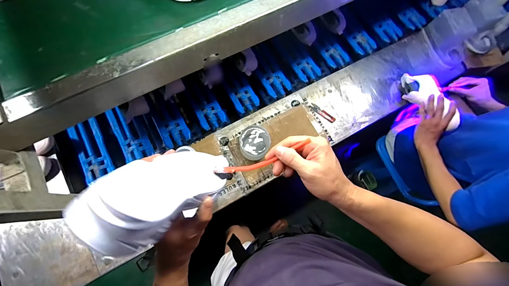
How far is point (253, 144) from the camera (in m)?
0.645
